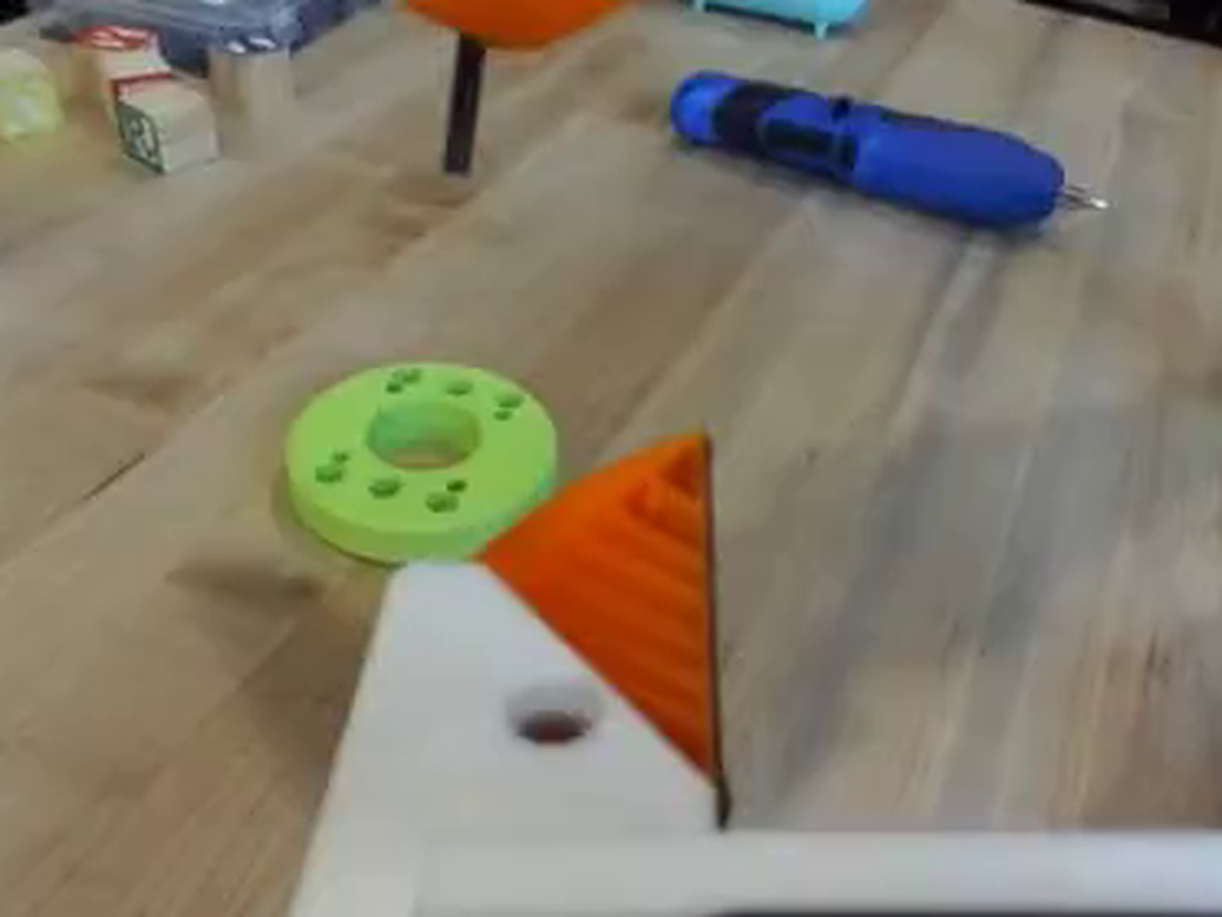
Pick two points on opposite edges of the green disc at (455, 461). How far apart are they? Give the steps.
Actual size ≈ 8.5 cm
Edges: (287, 461), (553, 461)
Size in pixels = 553 - 287 = 266 px
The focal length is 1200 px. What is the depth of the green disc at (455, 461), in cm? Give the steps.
Depth = focal length · actual size / size in pixels = 1200 · 8.5 / 266 = 38.3 cm
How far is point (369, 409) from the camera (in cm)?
40.6
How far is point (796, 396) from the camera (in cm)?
47.6
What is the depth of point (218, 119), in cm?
60.5
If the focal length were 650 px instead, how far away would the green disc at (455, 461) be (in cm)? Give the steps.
Depth = focal length · actual size / size in pixels = 650 · 8.5 / 266 = 20.8 cm
